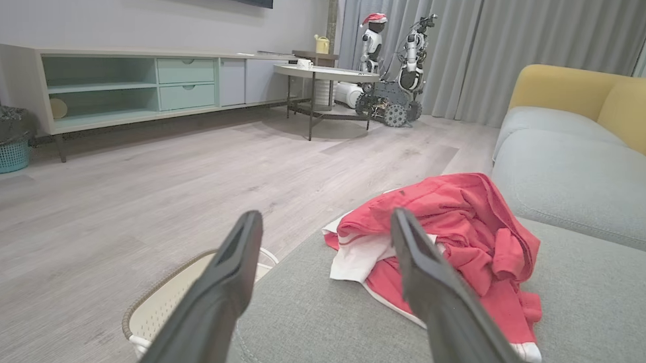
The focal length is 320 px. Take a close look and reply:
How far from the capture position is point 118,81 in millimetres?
1783

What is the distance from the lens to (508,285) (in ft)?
1.031

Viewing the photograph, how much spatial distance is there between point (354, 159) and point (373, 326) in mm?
1687

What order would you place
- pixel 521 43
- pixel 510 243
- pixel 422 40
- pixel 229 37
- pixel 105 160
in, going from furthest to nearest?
pixel 521 43 → pixel 422 40 → pixel 229 37 → pixel 105 160 → pixel 510 243

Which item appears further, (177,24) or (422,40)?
(422,40)

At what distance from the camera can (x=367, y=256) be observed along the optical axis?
361 millimetres

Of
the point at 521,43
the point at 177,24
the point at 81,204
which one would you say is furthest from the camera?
the point at 521,43

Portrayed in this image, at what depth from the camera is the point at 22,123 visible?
1313 millimetres

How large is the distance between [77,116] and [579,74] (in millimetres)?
3300

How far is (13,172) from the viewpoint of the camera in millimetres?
1343

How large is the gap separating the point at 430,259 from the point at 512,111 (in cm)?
272.1

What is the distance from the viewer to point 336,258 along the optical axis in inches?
14.62

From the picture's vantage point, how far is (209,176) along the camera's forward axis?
4.972ft

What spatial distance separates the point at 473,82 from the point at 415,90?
0.869 metres

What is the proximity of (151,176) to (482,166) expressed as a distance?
75.56 inches

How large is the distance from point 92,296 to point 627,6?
13.744 ft

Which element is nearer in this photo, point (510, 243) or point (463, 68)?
point (510, 243)

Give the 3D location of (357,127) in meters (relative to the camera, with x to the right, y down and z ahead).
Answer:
(0.295, -0.455, 2.774)

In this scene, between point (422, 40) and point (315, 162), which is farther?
point (422, 40)

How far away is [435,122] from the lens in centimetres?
339.1

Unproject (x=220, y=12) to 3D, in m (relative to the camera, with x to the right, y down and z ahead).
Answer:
(-0.760, -1.254, 2.422)

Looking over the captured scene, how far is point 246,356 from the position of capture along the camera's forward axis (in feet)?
0.956

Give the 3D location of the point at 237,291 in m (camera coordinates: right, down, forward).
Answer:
(-0.022, 0.028, 0.081)
